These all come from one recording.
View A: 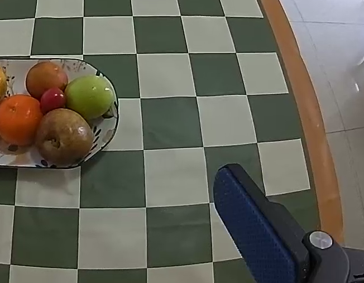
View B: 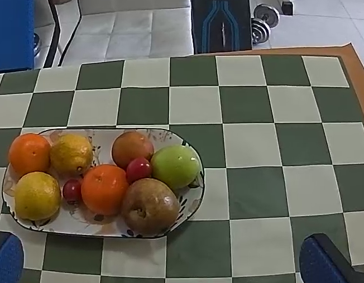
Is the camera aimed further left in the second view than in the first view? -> yes
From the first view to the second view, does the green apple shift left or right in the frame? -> right
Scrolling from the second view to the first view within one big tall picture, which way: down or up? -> down
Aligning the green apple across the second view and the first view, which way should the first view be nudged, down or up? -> down
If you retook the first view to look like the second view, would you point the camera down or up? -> up
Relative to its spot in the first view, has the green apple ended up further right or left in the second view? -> right
